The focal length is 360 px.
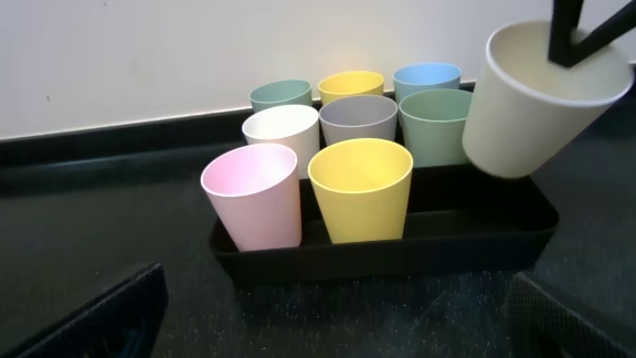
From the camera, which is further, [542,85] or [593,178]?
[593,178]

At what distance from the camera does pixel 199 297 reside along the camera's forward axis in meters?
0.293

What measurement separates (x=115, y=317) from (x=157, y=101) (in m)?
0.463

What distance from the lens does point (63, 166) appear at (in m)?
0.533

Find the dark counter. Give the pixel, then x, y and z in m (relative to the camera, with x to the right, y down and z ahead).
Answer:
(304, 333), at (-0.010, 0.109, 0.253)

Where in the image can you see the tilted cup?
[540,94]

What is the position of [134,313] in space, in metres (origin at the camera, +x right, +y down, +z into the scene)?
(-0.047, 0.034, 0.090)

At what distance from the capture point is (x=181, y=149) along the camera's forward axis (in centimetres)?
51.7

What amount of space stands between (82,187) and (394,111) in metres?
0.418

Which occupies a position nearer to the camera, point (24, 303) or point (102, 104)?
point (24, 303)

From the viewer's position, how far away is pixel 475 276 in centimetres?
27.3

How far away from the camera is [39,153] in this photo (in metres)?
0.523

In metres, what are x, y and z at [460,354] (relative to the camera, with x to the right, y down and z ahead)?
(0.090, 0.111, 0.225)

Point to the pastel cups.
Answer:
(358, 189)

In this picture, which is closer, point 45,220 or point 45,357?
point 45,357

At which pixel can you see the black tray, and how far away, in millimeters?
(413,256), 264 millimeters

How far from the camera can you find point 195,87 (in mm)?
478

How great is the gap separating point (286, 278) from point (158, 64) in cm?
34.2

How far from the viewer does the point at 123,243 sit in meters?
0.365

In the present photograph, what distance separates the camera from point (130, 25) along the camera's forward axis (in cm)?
43.9

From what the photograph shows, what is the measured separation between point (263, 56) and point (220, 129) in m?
0.119
